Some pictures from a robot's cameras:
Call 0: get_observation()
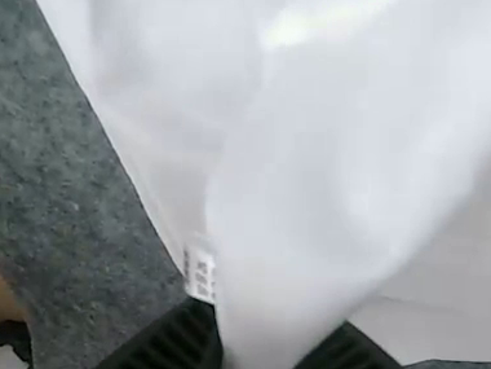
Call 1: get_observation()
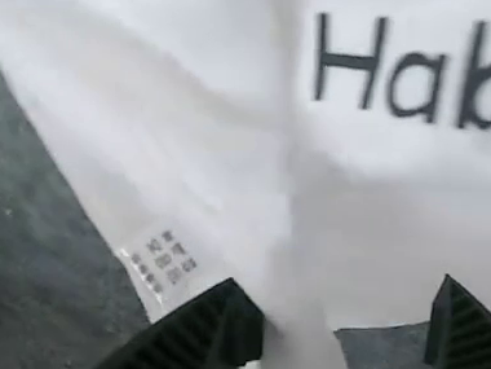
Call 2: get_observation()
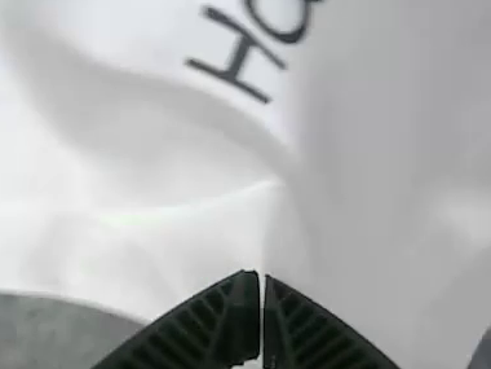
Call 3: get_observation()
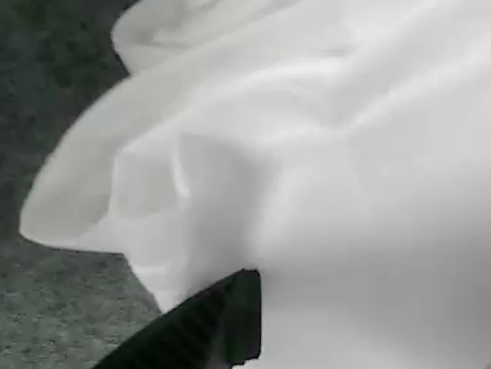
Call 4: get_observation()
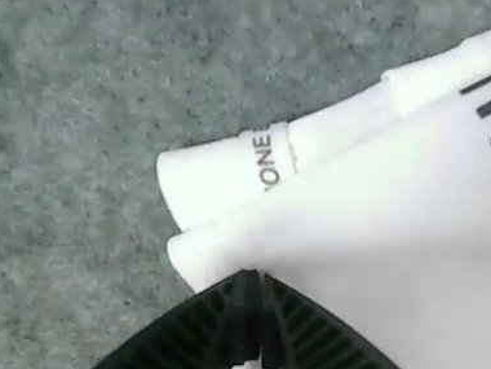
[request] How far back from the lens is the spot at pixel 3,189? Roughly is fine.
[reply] 5 in
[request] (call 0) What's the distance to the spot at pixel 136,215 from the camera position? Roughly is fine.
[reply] 6 in
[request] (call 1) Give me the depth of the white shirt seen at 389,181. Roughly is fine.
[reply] 5 in
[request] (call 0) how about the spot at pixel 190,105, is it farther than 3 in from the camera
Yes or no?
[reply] Yes
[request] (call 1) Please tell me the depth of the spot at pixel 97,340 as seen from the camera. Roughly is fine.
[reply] 8 in
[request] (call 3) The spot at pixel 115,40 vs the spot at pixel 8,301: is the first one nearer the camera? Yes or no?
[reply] Yes
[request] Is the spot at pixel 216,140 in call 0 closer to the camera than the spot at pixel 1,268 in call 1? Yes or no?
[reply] Yes
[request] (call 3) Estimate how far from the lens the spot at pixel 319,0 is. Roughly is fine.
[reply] 4 in
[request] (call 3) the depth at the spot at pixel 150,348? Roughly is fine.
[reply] 4 in
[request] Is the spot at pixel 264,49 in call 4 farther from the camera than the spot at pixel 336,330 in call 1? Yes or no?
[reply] No
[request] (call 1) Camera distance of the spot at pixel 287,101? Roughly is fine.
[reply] 5 in
